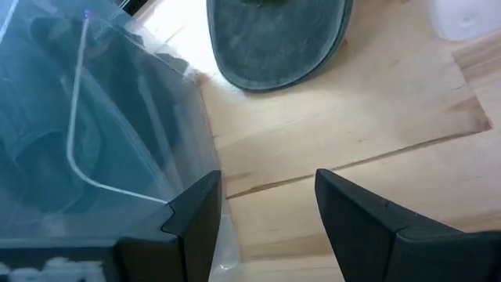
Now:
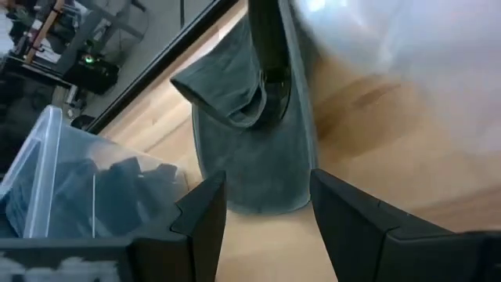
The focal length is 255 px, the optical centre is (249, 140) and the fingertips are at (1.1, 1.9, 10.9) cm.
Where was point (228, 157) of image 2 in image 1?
[243, 34]
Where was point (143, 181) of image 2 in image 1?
[148, 58]
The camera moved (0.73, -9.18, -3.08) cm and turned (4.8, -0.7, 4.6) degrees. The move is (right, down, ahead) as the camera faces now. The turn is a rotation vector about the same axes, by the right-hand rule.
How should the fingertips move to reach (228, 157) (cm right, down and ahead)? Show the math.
Match in image 1: (243, 34)
Lens distortion: small
Corrected for the turn = (243, 34) rotated by (-4.8, 0.7, -4.6) degrees = (239, 59)
Parallax in y = 59 - 157 = -98 px
Pixels from centre = 59 - 140 = -81 px
Depth = (focal length · move down - pixels from centre · move ahead) / parallax = (255 · (-9.18) - (-81) · (-3.08)) / (-98) = (-2340.9 - 249.48) / (-98) = -2590.38 / (-98) = 26.4 cm
Right of the camera = (x - centre x) · depth / focal length = (228 - 249) · 26.4 / 255 = -2.2 cm
Down from the camera = (y - centre y) · depth / focal length = (157 - 140) · 26.4 / 255 = 1.8 cm
Offset = (right, down, depth) - fingertips = (-2.2, 1.8, 26.4) - (1.1, 1.9, 10.9) = (-3.3, -0.1, 15.5) cm
Between the fingers? no
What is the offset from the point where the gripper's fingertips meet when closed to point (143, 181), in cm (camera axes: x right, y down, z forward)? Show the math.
Match in image 1: (148, 58)
Lens distortion: small
Corrected for the turn = (148, 58) rotated by (-4.8, 0.7, -4.6) degrees = (148, 89)
Parallax in y = 89 - 181 = -92 px
Pixels from centre = 89 - 140 = -51 px
Depth = (focal length · move down - pixels from centre · move ahead) / parallax = (255 · (-9.18) - (-51) · (-3.08)) / (-92) = (-2340.9 - 157.08) / (-92) = -2497.98 / (-92) = 27.2 cm
Right of the camera = (x - centre x) · depth / focal length = (143 - 249) · 27.2 / 255 = -11.3 cm
Down from the camera = (y - centre y) · depth / focal length = (181 - 140) · 27.2 / 255 = 4.4 cm
Offset = (right, down, depth) - fingertips = (-11.3, 4.4, 27.2) - (1.1, 1.9, 10.9) = (-12.4, 2.5, 16.3) cm
Between the fingers? no
